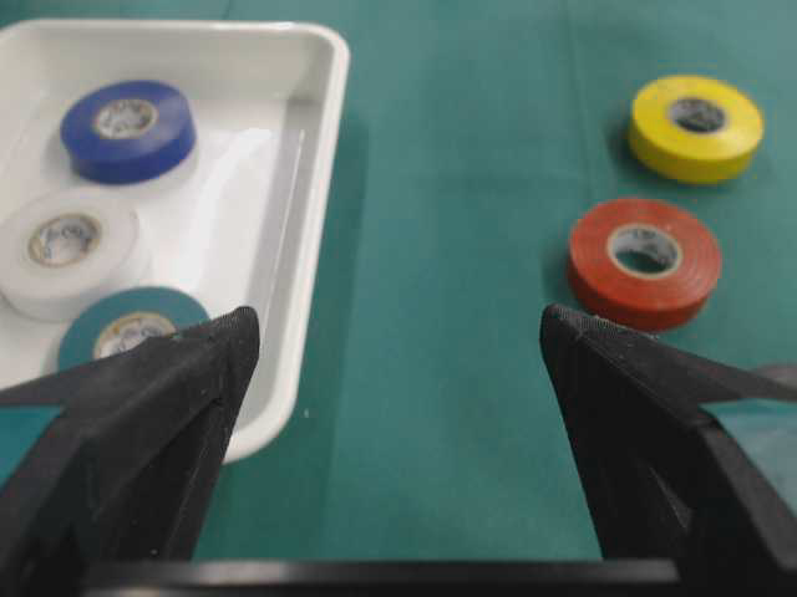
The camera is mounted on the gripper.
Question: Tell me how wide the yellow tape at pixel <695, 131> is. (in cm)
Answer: 7.5 cm

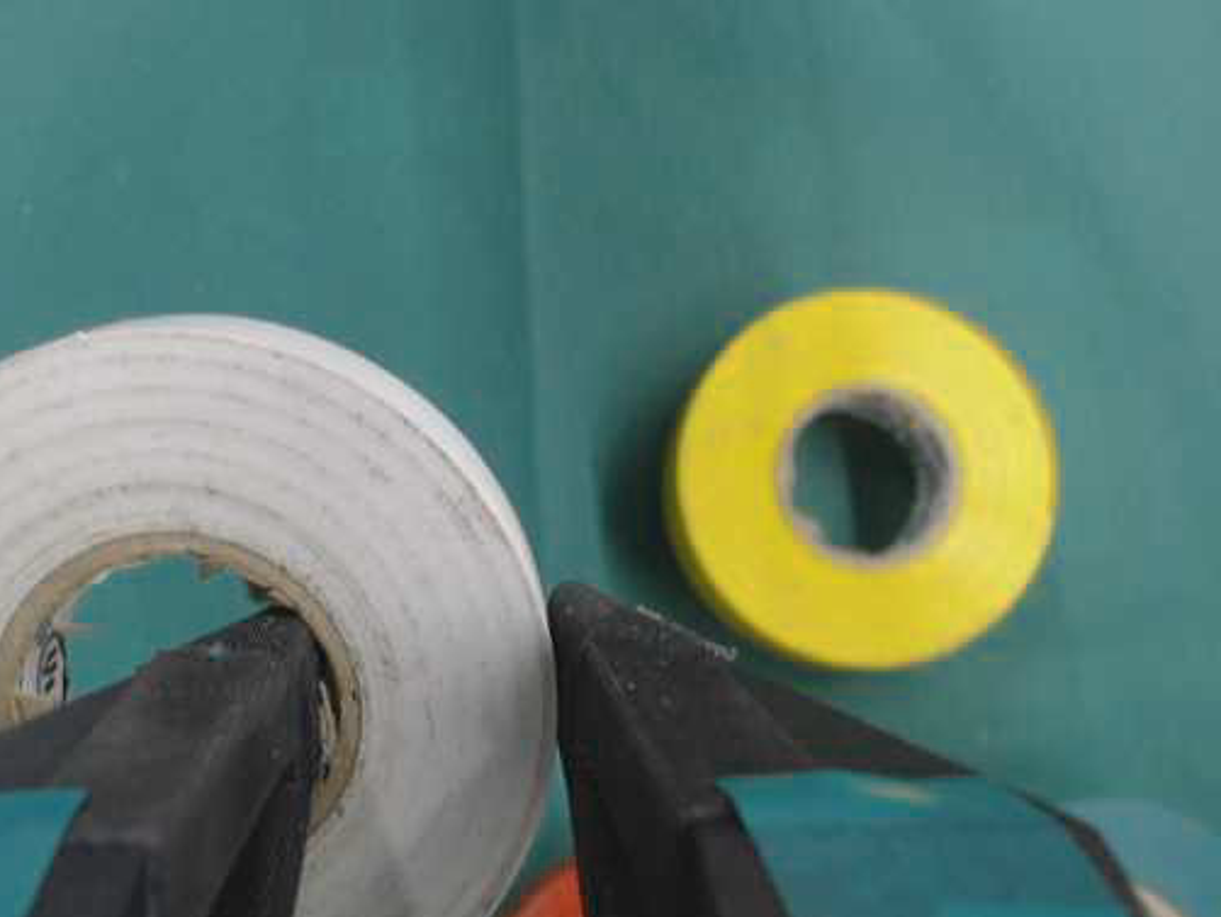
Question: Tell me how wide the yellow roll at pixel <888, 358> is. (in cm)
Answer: 7.5 cm

